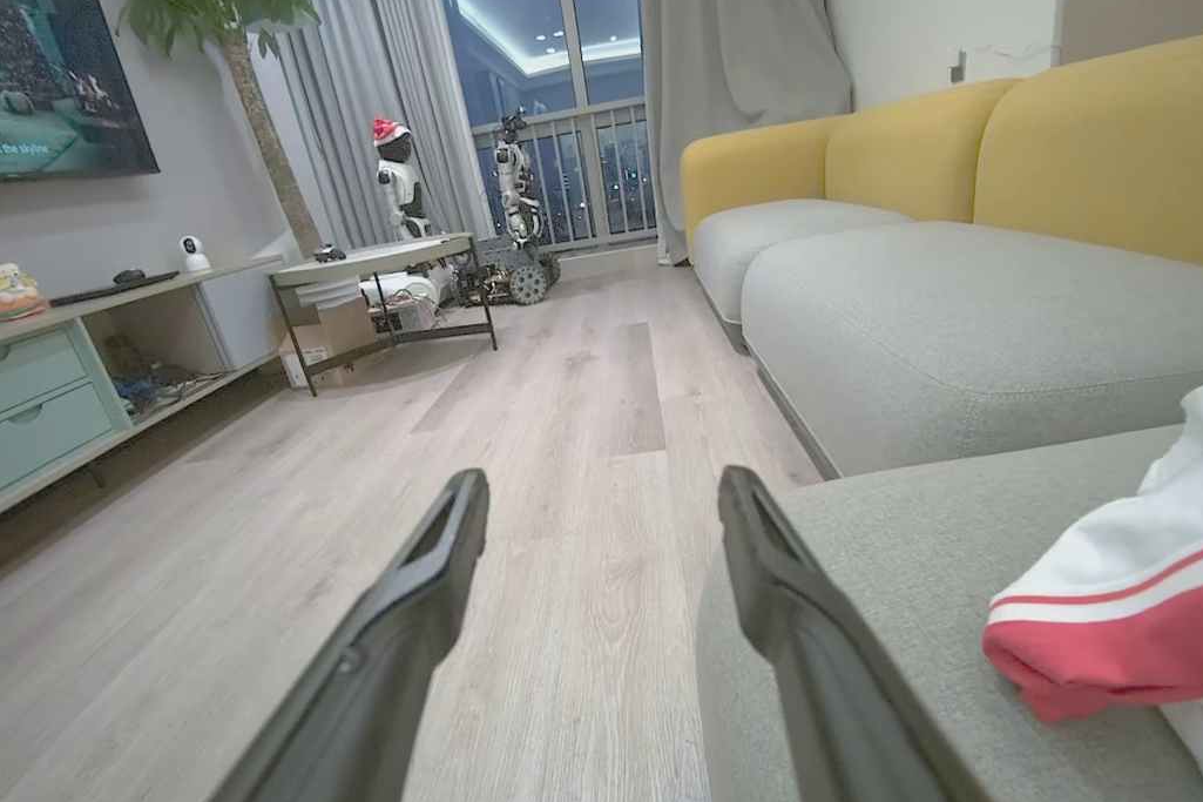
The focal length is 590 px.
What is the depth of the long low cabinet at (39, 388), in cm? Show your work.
Actual size ≈ 36.6 cm
Opposite edges: (3, 325), (83, 464)
Apparent size = √((83 − 3)² + (464 − 325)²) = 160 px
Distance from the camera = focal length × actual size ÷ apparent size = 590 × 36.6 ÷ 160 = 135.0 cm
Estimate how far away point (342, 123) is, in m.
3.193
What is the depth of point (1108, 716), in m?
0.240
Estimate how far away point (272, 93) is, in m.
2.790
